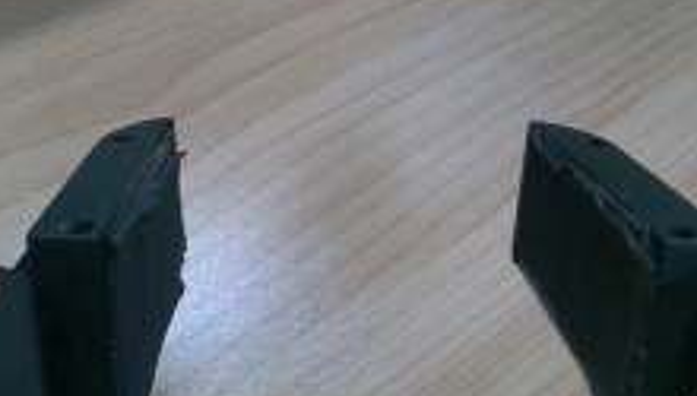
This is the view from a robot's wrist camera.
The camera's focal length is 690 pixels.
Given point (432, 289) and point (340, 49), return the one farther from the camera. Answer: Point (340, 49).
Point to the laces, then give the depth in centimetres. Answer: I don't see the laces anywhere in the frame.
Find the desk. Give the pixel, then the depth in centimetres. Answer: (350, 42), 19 cm
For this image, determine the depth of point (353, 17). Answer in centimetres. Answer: 20 cm.
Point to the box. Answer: I don't see the box anywhere in the frame.
